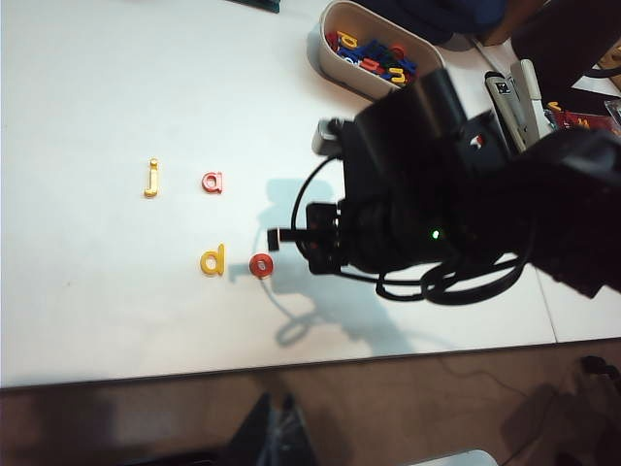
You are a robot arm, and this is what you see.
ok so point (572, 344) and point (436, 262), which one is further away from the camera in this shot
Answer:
Point (572, 344).
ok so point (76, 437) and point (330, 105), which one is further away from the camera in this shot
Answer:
Point (76, 437).
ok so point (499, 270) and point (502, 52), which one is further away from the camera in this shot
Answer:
Point (502, 52).
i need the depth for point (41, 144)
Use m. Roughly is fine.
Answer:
0.43m.
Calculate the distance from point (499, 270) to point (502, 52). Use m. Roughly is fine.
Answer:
0.69m.
